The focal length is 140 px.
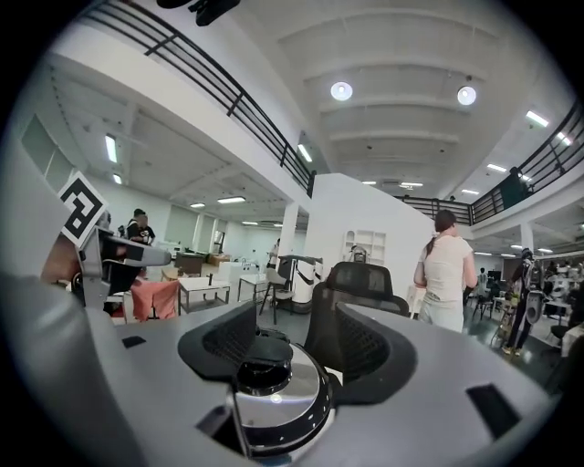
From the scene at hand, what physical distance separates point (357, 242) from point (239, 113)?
367.3 cm

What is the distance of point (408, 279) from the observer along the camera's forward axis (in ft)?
8.338

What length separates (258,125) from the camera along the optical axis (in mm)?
2300

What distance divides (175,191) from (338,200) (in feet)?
18.286

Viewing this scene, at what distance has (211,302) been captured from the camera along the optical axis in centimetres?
191.8

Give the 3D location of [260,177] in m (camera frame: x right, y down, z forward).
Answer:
(-0.652, -1.063, 2.368)

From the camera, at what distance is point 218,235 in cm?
604.7

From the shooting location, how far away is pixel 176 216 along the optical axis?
4768 mm

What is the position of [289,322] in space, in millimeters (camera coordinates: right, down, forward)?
(-109, 1422, 2052)

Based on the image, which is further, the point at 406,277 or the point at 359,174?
the point at 359,174

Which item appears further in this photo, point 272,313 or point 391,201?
point 391,201

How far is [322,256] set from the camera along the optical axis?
361.8cm

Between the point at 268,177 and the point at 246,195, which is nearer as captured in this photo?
the point at 268,177

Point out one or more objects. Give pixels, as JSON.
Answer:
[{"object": "lid", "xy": [276, 396]}]

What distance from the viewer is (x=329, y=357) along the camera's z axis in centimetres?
59.0

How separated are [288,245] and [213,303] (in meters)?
1.974

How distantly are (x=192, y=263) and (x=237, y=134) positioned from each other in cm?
418.3

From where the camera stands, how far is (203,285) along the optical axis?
67.30 inches
